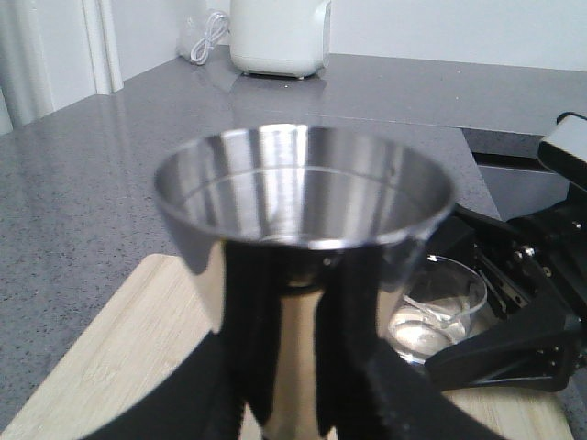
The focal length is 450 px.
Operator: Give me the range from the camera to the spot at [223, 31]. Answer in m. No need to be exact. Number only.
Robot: 1.16
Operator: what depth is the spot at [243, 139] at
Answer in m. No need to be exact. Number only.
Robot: 0.09
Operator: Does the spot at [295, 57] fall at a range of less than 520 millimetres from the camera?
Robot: No.
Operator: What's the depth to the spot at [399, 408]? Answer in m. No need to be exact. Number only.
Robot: 0.07
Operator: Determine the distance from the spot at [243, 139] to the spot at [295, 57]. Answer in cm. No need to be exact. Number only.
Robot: 89
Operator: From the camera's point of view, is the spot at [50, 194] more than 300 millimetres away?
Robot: Yes.
